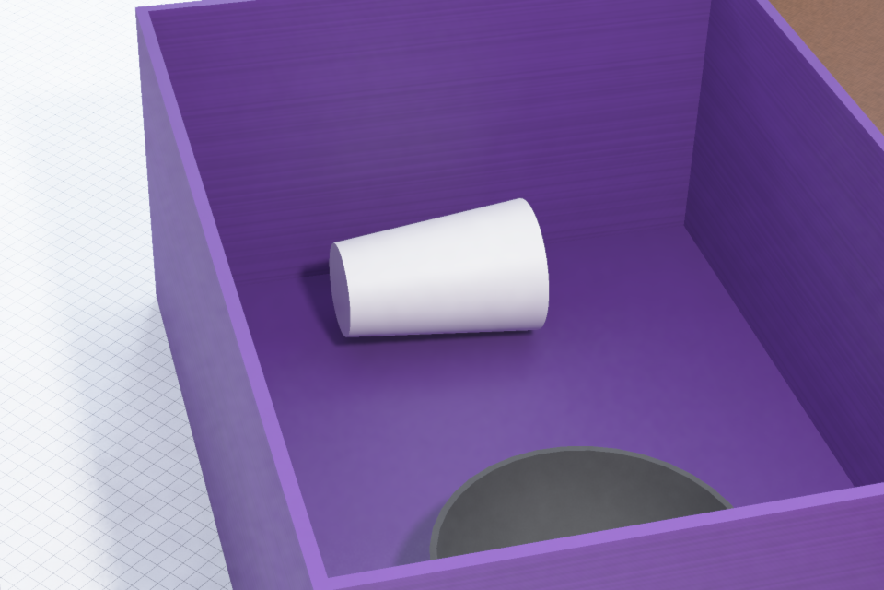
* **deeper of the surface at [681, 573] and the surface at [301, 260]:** the surface at [301, 260]
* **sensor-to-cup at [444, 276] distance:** 957mm
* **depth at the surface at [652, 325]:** 1014mm
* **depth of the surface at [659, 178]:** 1065mm
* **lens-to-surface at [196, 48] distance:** 943mm
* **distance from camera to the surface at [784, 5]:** 2603mm
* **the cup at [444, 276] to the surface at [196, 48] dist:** 163mm
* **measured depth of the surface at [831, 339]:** 919mm
